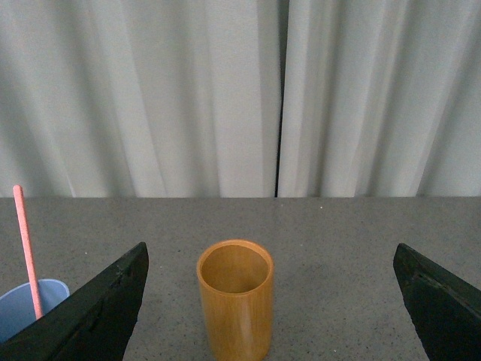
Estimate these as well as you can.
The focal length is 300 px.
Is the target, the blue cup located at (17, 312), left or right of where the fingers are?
Left

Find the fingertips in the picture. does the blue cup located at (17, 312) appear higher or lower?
Lower

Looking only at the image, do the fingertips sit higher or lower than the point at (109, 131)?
Lower

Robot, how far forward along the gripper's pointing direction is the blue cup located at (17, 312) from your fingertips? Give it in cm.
12.9 centimeters

